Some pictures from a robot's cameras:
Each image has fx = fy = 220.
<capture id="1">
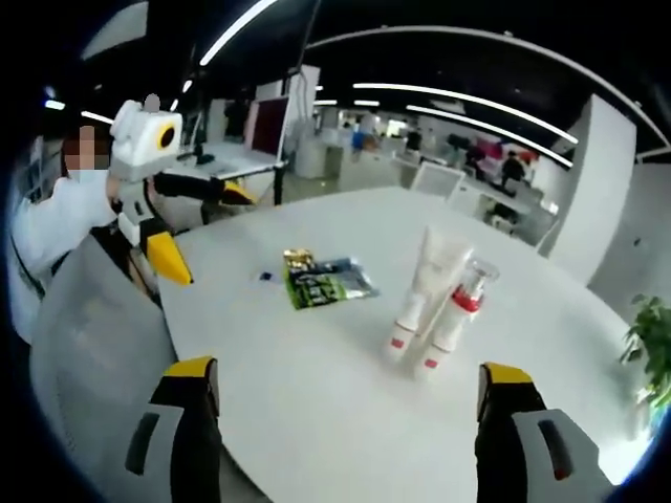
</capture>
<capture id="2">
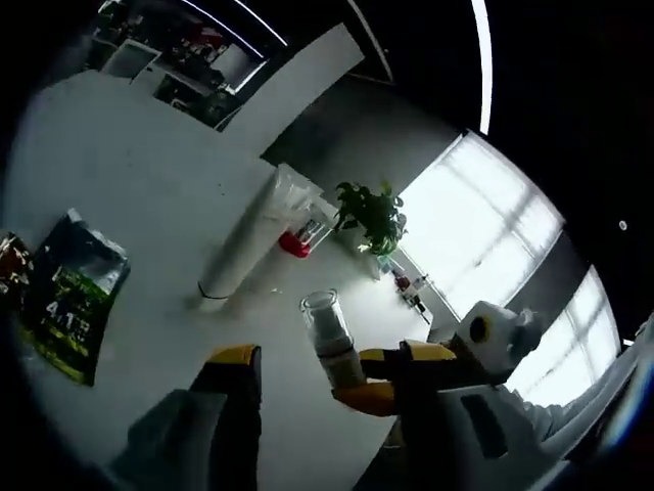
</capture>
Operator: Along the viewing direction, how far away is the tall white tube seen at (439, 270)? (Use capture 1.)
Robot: 24.2 centimeters
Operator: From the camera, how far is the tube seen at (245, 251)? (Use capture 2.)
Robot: 18.0 centimeters
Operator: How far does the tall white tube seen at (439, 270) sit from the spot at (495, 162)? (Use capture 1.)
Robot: 429.7 centimeters
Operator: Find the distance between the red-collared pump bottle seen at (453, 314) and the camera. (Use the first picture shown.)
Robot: 23.2 centimeters
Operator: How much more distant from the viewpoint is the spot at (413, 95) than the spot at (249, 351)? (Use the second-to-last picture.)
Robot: 300.8 centimeters
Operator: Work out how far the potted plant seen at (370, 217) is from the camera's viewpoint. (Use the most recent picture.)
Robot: 92.4 centimeters
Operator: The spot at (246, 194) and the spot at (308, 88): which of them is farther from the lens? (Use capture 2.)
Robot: The spot at (308, 88)
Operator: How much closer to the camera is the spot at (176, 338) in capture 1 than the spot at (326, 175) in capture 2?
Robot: 266.9 centimeters
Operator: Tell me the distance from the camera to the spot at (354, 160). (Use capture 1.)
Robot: 264.8 centimeters
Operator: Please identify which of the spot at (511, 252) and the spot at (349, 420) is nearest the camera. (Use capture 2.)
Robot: The spot at (349, 420)
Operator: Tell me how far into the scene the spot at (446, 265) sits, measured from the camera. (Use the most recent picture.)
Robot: 211.1 centimeters
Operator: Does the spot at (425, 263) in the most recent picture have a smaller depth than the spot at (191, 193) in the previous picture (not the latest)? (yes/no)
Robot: No
